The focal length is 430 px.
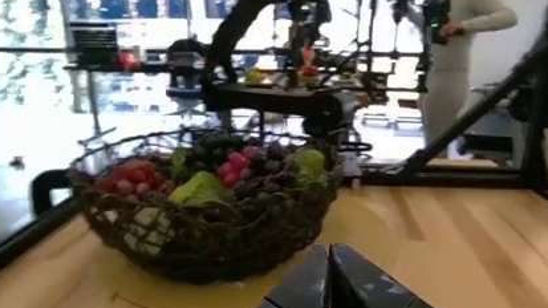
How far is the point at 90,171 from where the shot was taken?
510 millimetres

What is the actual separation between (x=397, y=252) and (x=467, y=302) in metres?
0.111

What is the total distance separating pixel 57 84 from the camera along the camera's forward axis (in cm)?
443.1

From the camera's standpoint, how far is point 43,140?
4474 mm

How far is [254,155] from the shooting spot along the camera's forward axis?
0.483 m

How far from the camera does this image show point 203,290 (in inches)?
16.97

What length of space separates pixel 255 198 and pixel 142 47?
4168 millimetres

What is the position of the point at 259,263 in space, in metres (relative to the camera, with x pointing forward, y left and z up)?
(0.438, 0.015, -0.114)

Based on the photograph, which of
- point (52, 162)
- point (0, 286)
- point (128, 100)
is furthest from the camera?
point (128, 100)

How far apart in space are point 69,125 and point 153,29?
1341 millimetres

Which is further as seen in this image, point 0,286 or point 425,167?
point 425,167

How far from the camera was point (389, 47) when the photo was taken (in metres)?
3.400

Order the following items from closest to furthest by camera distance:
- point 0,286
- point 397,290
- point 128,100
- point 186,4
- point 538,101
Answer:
point 397,290 → point 0,286 → point 538,101 → point 186,4 → point 128,100

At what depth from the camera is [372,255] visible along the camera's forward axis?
50.0 cm

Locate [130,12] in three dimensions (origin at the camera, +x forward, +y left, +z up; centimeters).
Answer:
(418.4, 134.5, 132.0)

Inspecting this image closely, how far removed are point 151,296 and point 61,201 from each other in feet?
0.969

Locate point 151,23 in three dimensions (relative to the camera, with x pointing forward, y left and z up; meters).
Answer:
(4.204, 1.153, 1.228)

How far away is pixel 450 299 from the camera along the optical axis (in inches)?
16.30

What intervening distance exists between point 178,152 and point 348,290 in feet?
1.797

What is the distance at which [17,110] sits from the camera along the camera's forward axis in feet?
14.658

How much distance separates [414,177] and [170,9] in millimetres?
3876

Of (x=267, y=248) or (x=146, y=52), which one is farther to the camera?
(x=146, y=52)
